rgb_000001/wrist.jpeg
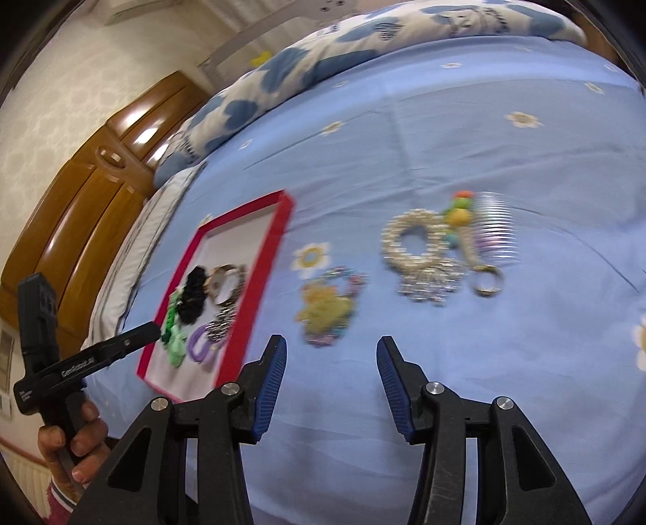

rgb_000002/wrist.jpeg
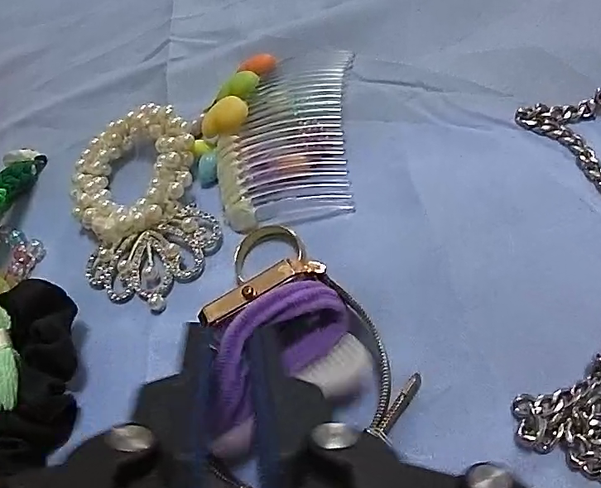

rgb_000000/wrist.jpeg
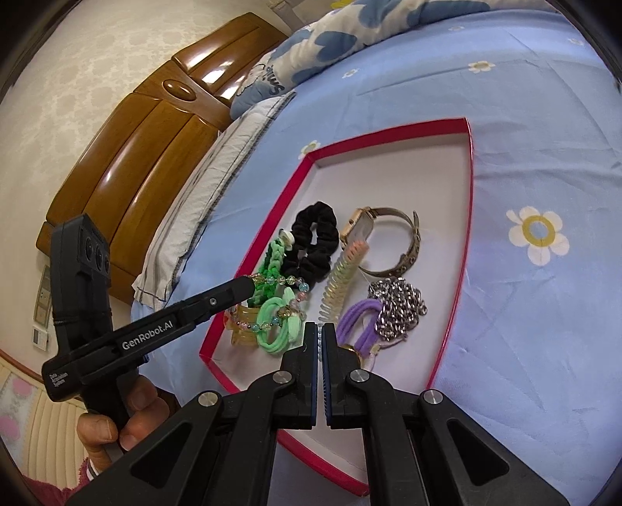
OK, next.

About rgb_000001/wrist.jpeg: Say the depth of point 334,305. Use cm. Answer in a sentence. The distance between the camera and point 334,305 comes out to 18.3 cm.
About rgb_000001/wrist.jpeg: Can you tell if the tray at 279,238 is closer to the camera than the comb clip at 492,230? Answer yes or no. No
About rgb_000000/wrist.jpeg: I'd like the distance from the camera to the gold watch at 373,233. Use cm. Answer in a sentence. Looking through the camera, the gold watch at 373,233 is about 19.6 cm away.
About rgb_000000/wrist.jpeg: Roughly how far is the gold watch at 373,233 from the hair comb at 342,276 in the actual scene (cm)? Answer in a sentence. The actual distance between the gold watch at 373,233 and the hair comb at 342,276 is close to 5.5 cm.
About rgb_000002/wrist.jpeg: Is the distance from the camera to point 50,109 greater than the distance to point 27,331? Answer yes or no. Yes
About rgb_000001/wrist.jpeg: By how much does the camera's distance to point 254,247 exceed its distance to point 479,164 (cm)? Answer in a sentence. The camera's distance to point 254,247 is greater than its distance to point 479,164 by 11.3 cm.
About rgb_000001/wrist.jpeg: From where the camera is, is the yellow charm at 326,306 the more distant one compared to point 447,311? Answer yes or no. Yes
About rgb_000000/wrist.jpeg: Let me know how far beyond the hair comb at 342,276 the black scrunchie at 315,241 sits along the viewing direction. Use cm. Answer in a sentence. The depth of the black scrunchie at 315,241 exceeds that of the hair comb at 342,276 by 6.1 cm.
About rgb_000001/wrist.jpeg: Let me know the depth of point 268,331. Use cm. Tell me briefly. The z-distance from the camera to point 268,331 is 23.0 cm.
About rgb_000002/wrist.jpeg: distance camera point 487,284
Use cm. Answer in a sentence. Relative to the camera, point 487,284 sits at a depth of 13.7 cm.
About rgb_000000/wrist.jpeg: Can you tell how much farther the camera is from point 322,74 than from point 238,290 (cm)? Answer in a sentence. Along the depth axis, point 322,74 lies beyond point 238,290 by 41.2 cm.
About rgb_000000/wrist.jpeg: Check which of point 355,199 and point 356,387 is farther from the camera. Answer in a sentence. Comparing point 356,387 and point 355,199, the more distant object is point 355,199.
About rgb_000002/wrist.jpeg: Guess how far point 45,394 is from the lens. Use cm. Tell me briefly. Along the camera's viewing axis, point 45,394 is 13.5 cm out.
